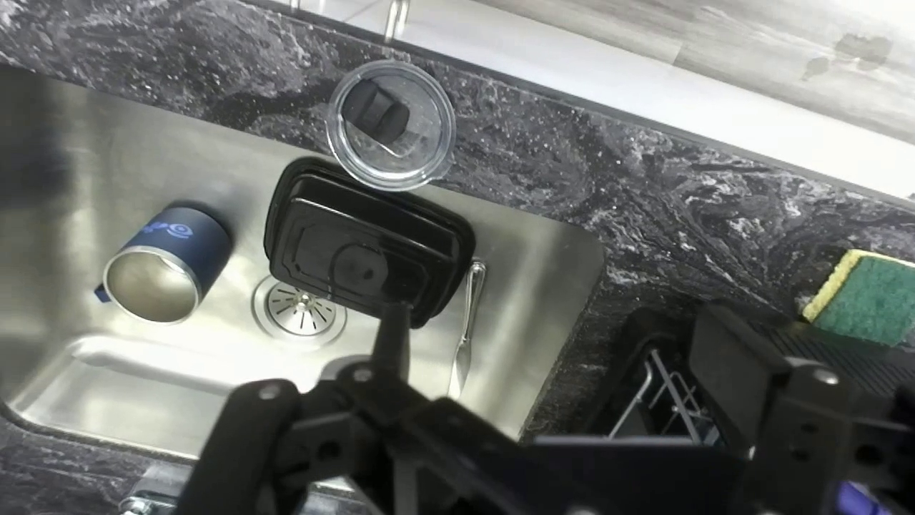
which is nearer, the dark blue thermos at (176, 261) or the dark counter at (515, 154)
Going with the dark counter.
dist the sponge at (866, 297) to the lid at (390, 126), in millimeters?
428 mm
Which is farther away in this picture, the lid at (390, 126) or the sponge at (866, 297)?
That would be the sponge.
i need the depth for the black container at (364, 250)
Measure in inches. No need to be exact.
I'd say 22 in.
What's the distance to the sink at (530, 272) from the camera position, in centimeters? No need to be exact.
61 cm, roughly.
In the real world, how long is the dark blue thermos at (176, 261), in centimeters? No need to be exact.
13 cm or so.
